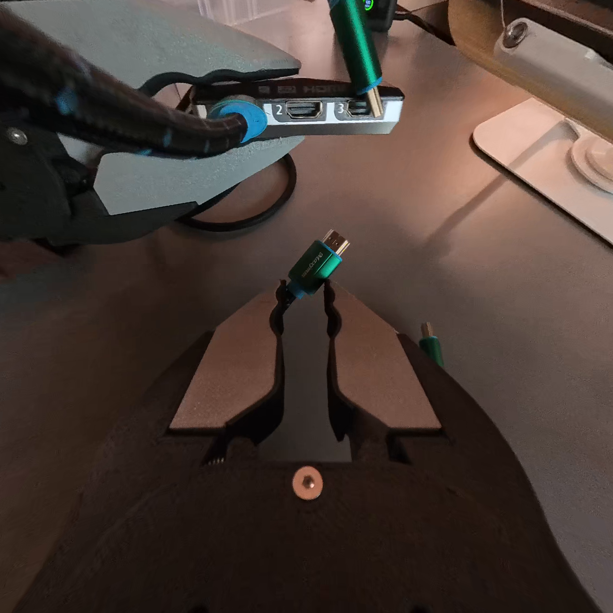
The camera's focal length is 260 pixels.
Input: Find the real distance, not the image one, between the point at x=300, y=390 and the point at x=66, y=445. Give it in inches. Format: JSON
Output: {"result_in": 5.4}
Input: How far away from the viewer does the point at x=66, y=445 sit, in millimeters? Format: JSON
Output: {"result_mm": 146}
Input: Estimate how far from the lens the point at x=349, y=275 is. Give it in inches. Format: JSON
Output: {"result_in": 7.6}
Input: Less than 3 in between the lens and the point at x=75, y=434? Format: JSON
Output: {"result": false}
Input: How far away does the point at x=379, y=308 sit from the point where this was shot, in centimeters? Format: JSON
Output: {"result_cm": 18.3}
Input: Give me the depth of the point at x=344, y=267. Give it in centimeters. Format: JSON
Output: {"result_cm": 19.7}
